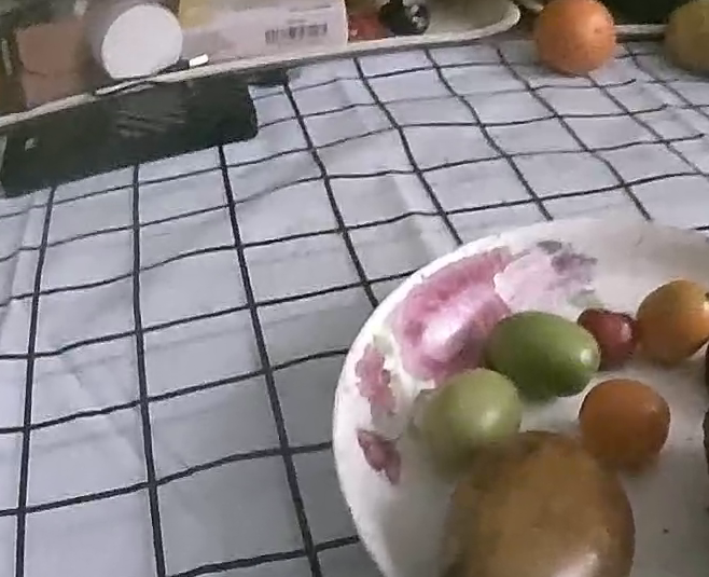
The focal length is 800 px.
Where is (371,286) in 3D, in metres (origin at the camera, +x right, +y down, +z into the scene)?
(0.007, -0.001, 0.328)

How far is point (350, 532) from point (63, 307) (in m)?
0.173

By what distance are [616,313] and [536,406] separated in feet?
0.154

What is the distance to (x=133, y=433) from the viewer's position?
0.274 metres

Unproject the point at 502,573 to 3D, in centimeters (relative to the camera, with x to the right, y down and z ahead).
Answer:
(3.3, 6.3, 16.8)

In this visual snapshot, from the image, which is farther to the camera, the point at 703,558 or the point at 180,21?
the point at 180,21

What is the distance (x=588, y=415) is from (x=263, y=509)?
0.106 m

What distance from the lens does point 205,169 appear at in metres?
0.416

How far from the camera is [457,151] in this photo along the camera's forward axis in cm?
41.1

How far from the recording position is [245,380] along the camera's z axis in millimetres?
289

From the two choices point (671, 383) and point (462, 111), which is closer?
point (671, 383)

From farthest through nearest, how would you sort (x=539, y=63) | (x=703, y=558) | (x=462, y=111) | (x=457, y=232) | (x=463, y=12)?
(x=463, y=12) → (x=539, y=63) → (x=462, y=111) → (x=457, y=232) → (x=703, y=558)

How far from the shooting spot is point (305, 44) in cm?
51.3

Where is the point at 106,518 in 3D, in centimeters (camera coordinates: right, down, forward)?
(-8.2, 7.1, 24.3)

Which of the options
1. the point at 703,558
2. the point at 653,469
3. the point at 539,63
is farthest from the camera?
the point at 539,63

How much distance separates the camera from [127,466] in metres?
0.262

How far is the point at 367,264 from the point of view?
1.116 feet

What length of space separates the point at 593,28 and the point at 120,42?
28.6cm

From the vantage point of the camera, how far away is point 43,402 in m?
0.289

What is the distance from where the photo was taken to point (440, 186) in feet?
1.272

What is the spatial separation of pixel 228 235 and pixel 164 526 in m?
0.156

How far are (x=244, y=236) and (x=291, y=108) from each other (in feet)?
0.427
